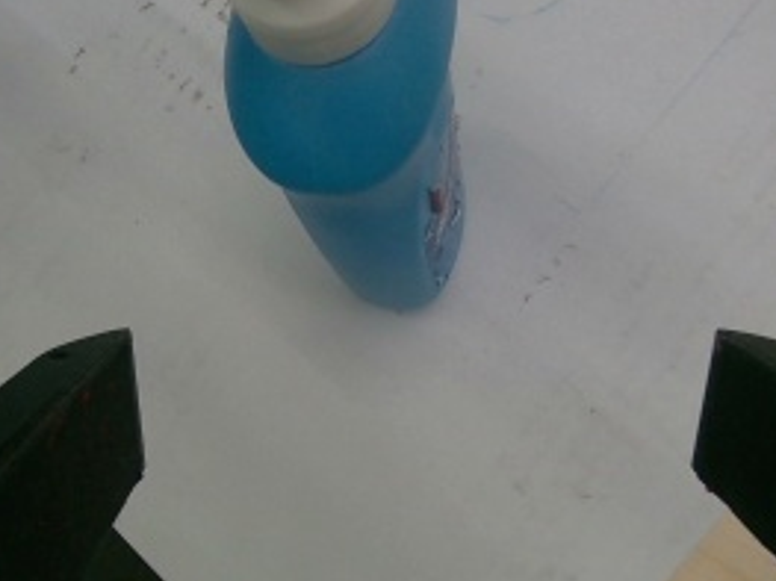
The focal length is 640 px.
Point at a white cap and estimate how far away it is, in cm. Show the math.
Pixel: (317, 10)
Edge pixels: (240, 16), (388, 16)
Span in pixels = 388 − 240 = 148 px
Actual span ≈ 2.8 cm
Distance from the camera = focal length × actual span ÷ span in pixels = 640 × 2.8 ÷ 148 = 12.1 cm
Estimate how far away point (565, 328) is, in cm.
28.1
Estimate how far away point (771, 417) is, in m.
0.082
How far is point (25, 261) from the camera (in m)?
0.333
